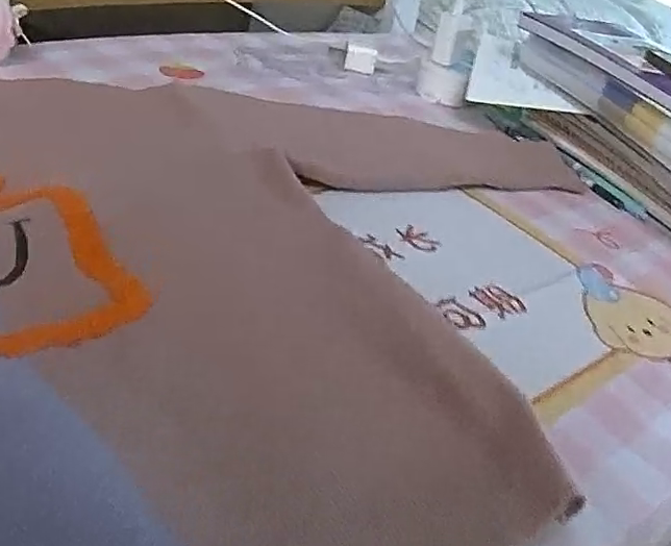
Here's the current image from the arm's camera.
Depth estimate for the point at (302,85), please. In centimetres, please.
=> I'd estimate 63.9 cm.
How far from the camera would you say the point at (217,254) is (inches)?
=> Looks like 14.1 in.
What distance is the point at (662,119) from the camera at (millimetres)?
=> Estimated at 525 mm.
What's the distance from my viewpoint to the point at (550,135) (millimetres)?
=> Its depth is about 657 mm.
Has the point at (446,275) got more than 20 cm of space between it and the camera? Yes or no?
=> Yes.
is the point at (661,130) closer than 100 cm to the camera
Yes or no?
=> Yes.
